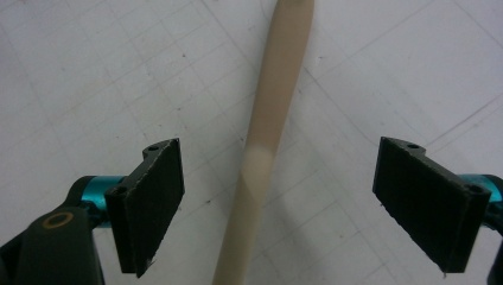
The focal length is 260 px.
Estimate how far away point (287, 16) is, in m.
0.147
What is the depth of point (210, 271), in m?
0.134
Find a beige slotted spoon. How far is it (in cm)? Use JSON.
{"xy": [267, 143], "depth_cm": 14.1}
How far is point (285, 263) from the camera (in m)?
0.132
